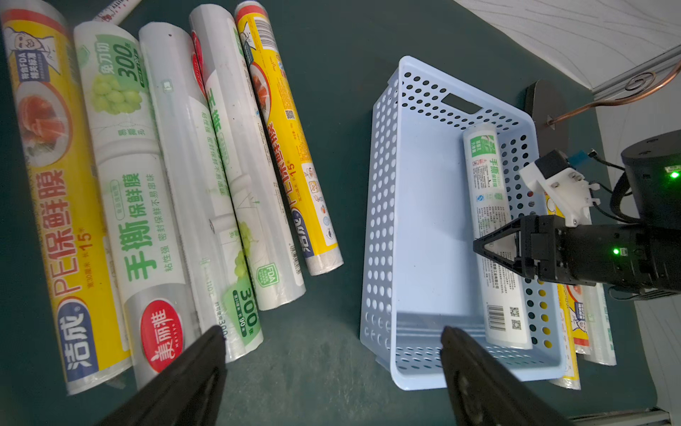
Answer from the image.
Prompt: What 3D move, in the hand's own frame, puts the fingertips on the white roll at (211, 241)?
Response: 10.9 centimetres to the left, 2.9 centimetres down, 10.9 centimetres forward

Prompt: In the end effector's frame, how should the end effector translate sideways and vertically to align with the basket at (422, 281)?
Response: 11.8 centimetres to the right, 14.6 centimetres down

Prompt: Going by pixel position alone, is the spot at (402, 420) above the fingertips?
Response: nope

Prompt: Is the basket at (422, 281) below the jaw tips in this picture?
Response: nope

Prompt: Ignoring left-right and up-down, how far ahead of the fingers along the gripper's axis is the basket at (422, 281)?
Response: 19.1 centimetres

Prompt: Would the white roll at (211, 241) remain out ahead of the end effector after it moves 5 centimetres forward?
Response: yep

